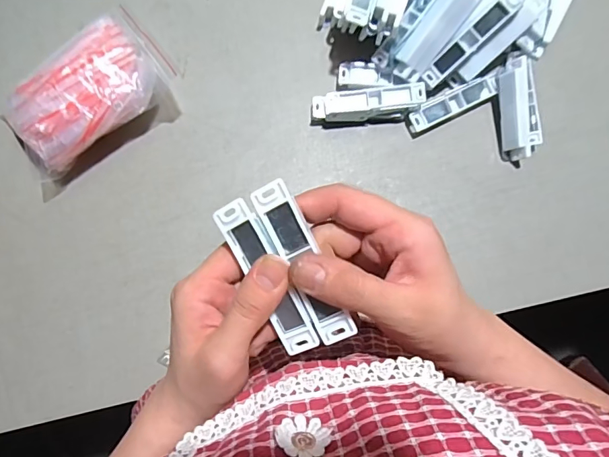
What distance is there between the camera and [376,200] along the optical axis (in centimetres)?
24.8

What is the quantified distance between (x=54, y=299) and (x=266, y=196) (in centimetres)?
33.7

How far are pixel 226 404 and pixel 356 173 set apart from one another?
304 mm

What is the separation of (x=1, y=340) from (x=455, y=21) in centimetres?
57.0

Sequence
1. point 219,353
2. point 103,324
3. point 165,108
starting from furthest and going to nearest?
point 165,108, point 103,324, point 219,353

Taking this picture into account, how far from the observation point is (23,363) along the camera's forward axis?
0.423 meters

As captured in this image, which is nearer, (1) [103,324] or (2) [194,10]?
(1) [103,324]

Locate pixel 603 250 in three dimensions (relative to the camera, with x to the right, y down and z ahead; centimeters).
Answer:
(28.7, 2.6, 47.8)

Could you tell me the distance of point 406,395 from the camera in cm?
20.9

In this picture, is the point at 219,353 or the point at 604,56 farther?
the point at 604,56

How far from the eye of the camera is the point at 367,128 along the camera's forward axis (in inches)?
19.22

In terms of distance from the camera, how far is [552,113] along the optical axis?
0.490 m

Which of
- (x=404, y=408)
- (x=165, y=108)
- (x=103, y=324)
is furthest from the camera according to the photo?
(x=165, y=108)

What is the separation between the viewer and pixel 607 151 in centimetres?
49.5

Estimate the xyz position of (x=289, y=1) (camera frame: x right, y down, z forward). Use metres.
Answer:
(-0.022, -0.245, 0.504)

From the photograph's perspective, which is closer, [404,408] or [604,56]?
[404,408]

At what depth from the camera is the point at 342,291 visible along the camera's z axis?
0.225 m

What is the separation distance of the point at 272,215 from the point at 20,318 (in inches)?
14.58

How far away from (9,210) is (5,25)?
216 mm

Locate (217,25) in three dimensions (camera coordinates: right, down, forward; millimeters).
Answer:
(-101, -225, 501)

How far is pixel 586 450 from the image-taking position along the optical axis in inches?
6.86

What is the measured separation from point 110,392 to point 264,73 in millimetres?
386

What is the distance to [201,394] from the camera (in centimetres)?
23.4
